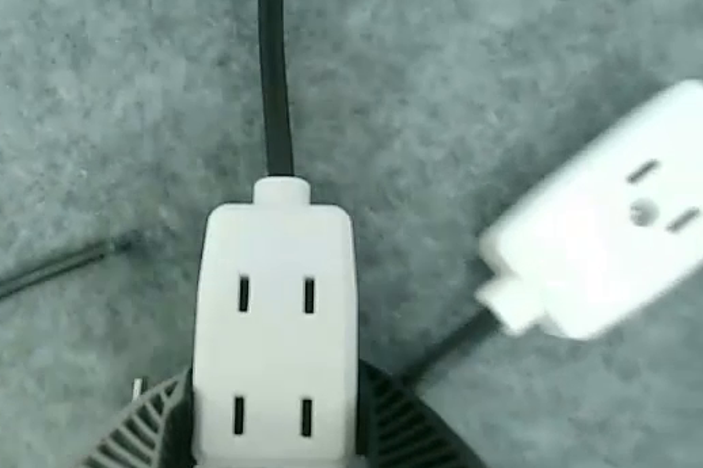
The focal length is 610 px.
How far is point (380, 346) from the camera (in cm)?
13.5
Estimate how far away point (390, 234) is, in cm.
13.7
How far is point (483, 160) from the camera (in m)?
0.14
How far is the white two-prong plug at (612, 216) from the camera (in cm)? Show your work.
Actual span ≈ 3.1 cm
Edges: (570, 161), (668, 289)
Span in the image = √((668 − 570)² + (289 − 161)²) = 161 px
Distance = focal length × actual span / span in the image = 610 × 3.1 / 161 = 11.7 cm
